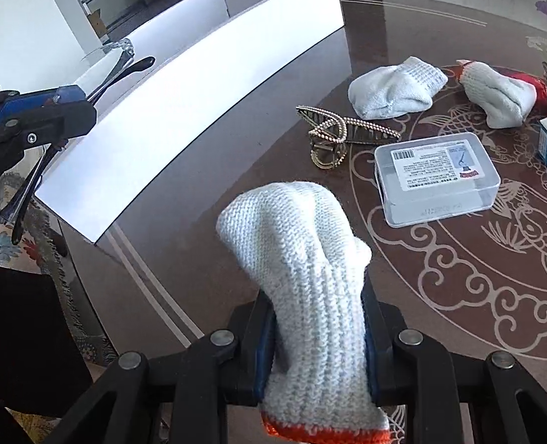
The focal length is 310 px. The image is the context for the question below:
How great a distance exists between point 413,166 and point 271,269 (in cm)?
15.5

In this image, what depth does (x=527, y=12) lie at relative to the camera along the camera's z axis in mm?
1117

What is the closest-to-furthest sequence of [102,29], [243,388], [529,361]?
[243,388]
[529,361]
[102,29]

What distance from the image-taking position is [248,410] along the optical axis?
0.182m

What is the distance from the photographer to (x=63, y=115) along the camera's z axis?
0.120m

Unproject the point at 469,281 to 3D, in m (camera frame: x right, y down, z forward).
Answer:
(0.132, 0.043, 0.178)

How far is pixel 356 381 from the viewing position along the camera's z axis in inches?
2.80

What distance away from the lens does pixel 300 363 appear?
0.077 meters

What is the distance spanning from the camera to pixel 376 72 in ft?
0.847

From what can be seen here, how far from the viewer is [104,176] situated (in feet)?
0.950

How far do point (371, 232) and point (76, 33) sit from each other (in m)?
3.556

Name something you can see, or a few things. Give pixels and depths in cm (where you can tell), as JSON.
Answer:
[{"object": "white knitted glove", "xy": [309, 283], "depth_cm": 9.0}, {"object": "clear plastic case", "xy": [437, 180]}]

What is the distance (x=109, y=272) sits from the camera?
0.287 metres

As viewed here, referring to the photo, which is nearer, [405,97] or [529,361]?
[529,361]

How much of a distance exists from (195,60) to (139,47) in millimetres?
297

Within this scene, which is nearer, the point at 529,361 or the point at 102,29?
the point at 529,361

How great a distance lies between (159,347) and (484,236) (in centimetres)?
26.8

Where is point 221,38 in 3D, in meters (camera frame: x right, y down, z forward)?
(-0.064, -0.201, 0.296)
